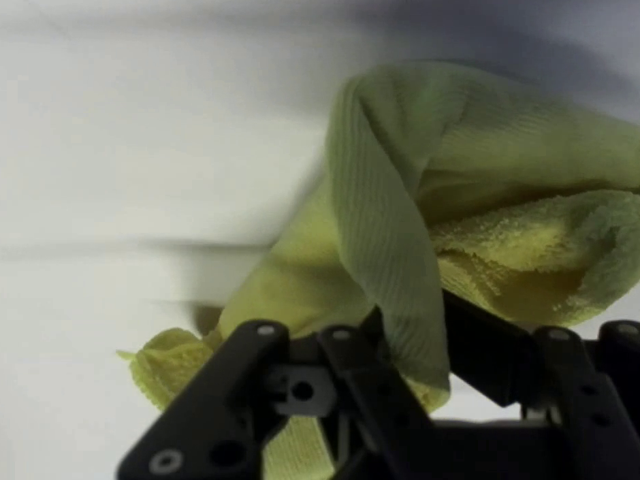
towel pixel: (394, 252)
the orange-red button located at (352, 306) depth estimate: no orange-red button in view
